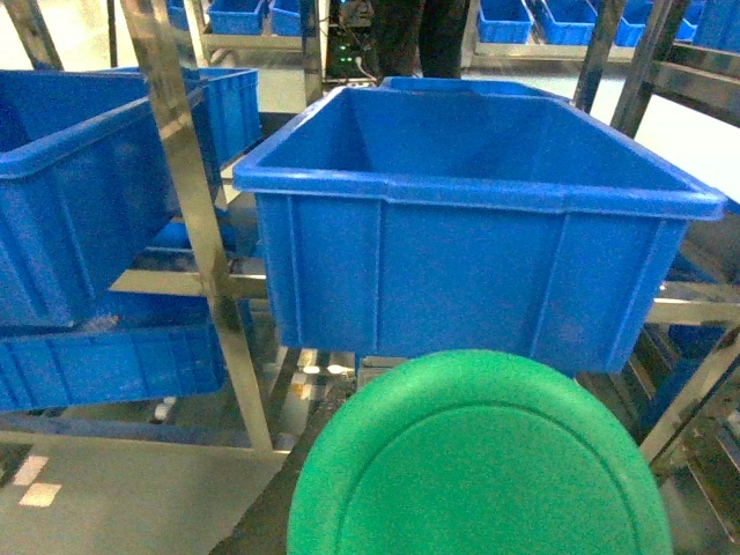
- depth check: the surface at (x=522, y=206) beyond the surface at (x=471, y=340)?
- No.
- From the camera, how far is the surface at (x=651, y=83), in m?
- Depth: 0.986m.
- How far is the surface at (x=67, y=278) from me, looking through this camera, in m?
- About 0.435m from the camera.
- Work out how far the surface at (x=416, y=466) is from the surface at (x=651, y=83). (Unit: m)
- Just about 1.175m.
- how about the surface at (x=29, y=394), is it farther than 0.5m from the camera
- Yes.
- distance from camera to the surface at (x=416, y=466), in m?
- Somewhere near 0.076m.
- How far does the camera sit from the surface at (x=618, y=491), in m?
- Maybe 0.073m.
